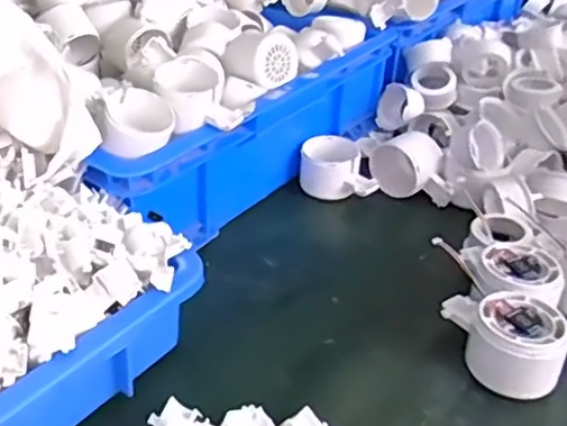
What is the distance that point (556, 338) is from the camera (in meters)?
0.490

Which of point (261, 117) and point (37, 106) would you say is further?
point (261, 117)

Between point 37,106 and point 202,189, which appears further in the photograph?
point 202,189

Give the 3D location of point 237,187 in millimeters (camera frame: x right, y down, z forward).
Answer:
(-45, -25, 637)

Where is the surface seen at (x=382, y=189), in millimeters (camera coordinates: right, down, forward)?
(98, -26, 716)

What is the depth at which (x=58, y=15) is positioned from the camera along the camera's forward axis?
2.102ft

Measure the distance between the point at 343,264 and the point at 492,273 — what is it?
5.11 inches

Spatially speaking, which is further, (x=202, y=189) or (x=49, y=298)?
(x=202, y=189)

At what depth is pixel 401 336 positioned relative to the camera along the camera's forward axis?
55.4 cm

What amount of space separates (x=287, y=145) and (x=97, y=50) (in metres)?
0.222

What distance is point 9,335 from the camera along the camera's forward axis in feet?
1.266

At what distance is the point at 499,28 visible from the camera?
3.084 ft

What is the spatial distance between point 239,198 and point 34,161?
0.232m

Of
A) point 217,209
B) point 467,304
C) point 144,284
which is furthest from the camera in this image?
point 217,209

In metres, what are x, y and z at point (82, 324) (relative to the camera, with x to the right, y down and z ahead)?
(-0.127, 0.071, 0.410)

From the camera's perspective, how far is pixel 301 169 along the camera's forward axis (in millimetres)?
701

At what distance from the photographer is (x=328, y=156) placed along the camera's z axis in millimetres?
687

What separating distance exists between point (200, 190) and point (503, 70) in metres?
0.440

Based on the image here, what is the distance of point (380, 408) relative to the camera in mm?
491

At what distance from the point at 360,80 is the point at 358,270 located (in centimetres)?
23.9

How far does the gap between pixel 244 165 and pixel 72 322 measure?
266 mm

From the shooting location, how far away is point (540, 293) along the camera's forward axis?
20.62 inches

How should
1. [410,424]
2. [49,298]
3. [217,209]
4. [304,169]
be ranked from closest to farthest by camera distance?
[49,298] < [410,424] < [217,209] < [304,169]
